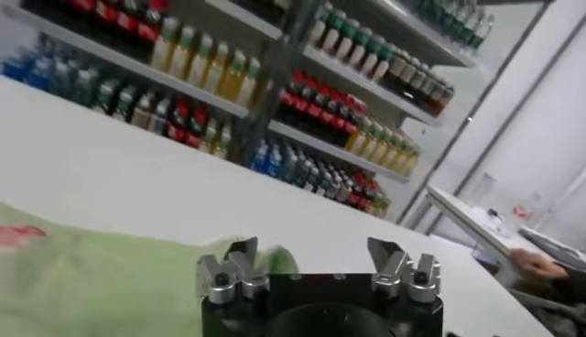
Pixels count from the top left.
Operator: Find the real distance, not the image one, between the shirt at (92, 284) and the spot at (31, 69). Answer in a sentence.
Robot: The spot at (31, 69) lies at a distance from the shirt at (92, 284) of about 4.2 feet.
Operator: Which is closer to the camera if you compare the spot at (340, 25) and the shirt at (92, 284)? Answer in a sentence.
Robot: Of the shirt at (92, 284) and the spot at (340, 25), the one nearer the lens is the shirt at (92, 284).
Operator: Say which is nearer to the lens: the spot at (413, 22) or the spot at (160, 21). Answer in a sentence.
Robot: Of the spot at (413, 22) and the spot at (160, 21), the lower depth value goes to the spot at (160, 21).
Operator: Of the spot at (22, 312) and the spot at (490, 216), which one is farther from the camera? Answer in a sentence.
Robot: Comparing the spot at (490, 216) with the spot at (22, 312), the object at greater depth is the spot at (490, 216).
